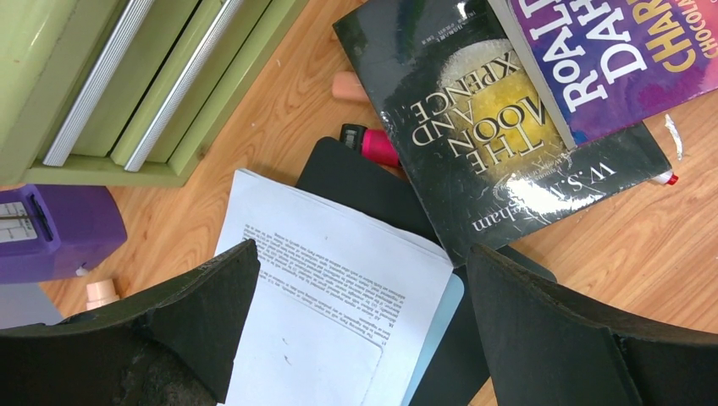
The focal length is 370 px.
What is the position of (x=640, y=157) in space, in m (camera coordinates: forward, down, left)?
(0.231, -0.031, -0.175)

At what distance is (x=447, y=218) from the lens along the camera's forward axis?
0.26 m

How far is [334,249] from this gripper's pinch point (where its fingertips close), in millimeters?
165

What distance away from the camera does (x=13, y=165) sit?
243 millimetres

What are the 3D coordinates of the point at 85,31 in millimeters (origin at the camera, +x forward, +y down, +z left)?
(218, -105, 168)

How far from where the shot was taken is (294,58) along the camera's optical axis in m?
0.34

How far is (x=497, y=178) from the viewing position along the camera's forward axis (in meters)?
0.25

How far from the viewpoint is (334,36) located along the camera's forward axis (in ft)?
1.09

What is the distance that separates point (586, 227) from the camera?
26.9cm

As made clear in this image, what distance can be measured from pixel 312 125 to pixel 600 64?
228mm

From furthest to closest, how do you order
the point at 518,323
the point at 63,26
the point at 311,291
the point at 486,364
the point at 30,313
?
the point at 30,313, the point at 311,291, the point at 486,364, the point at 63,26, the point at 518,323

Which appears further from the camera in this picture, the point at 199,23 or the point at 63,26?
the point at 199,23

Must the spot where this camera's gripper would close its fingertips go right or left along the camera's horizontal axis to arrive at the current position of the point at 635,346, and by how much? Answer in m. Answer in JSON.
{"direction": "right", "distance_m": 0.045}

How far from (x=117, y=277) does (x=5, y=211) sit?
12.4 centimetres

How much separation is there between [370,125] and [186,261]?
9.83 inches

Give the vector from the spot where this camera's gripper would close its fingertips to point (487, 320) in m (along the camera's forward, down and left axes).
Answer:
(-0.025, 0.021, -0.043)

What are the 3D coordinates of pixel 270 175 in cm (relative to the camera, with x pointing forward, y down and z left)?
(35.7, -3.0, 9.3)

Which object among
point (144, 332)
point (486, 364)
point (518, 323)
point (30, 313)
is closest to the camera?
point (144, 332)

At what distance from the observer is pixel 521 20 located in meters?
0.23

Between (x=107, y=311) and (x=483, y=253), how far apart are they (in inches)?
4.38

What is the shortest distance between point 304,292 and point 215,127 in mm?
186

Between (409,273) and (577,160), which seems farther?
(409,273)

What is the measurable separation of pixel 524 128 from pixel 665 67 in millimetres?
85

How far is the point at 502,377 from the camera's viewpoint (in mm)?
111

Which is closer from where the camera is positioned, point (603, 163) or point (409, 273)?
point (603, 163)

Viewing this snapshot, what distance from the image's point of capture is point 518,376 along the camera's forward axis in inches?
3.95

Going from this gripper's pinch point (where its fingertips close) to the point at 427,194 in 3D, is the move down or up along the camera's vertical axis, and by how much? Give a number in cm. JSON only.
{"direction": "up", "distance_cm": 2.6}
